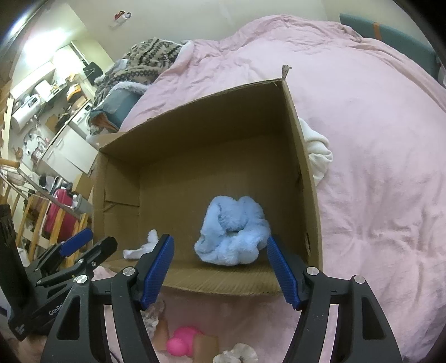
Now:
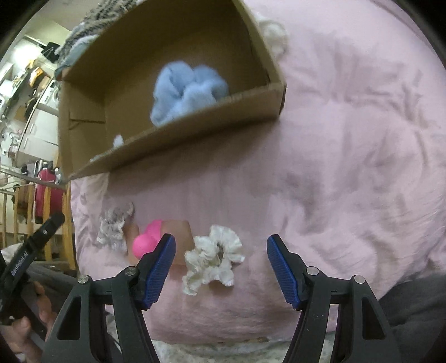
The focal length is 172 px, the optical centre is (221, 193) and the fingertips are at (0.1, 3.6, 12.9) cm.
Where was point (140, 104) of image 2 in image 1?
[178, 208]
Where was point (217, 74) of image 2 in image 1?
[263, 215]
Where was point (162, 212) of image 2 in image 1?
[193, 320]
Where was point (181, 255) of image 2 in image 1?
[210, 360]
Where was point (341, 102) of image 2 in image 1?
[364, 240]
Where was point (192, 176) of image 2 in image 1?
[225, 300]
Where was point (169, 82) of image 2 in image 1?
[217, 220]
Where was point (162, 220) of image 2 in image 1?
[194, 329]
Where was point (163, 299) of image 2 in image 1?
out of view
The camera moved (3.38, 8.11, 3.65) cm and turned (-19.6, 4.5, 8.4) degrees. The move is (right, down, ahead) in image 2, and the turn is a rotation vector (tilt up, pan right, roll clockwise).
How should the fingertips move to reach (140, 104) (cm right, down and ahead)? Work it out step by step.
Same point in image 1: (178, 208)
Lens distortion: too large to triangulate
Estimated depth ≈ 21.5 cm
Right of the camera ≈ -12.4 cm
Down from the camera ≈ -13.7 cm
Offset = (right, down, depth) − fingertips = (-12.4, -13.7, 21.5) − (0.1, 3.6, 12.9) = (-12.5, -17.3, 8.6) cm
Would closing now pinch that exact spot? no
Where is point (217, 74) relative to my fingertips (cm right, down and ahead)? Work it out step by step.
Same point in image 1: (263, 215)
Lens distortion: too large to triangulate
Estimated depth ≈ 15.9 cm
Right of the camera ≈ -0.4 cm
Down from the camera ≈ -13.3 cm
Offset = (right, down, depth) − fingertips = (-0.4, -13.3, 15.9) − (0.1, 3.6, 12.9) = (-0.5, -16.9, 3.0) cm
Would closing now pinch that exact spot? no
